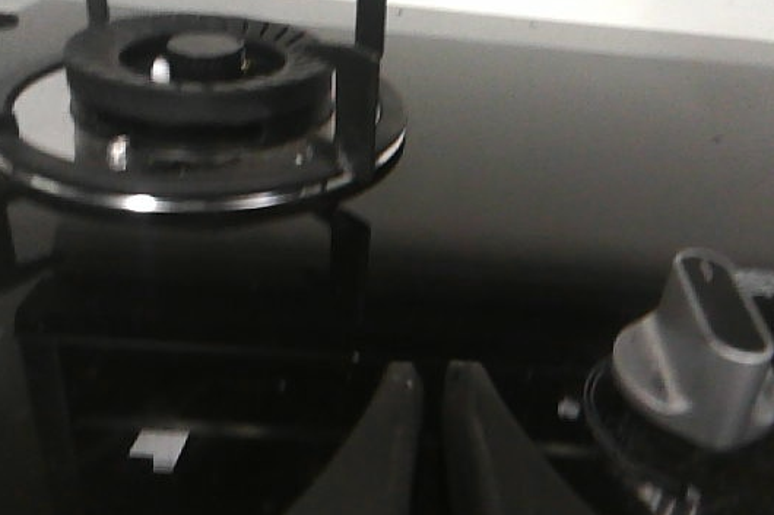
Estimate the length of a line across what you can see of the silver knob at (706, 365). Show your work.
Real size ≈ 3.9 cm
Endpoints: (660, 428), (753, 301)
Size in the image = √((753 − 660)² + (428 − 301)²) = 157 px
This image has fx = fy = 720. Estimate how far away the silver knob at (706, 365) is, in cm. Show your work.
Distance = focal length × real size / size in the image = 720 × 3.9 / 157 = 17.9 cm
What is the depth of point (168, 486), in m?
0.17
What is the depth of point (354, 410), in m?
0.19
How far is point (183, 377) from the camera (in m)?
0.20
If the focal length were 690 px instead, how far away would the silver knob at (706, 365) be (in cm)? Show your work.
Distance = focal length × real size / size in the image = 690 × 3.9 / 157 = 17.1 cm
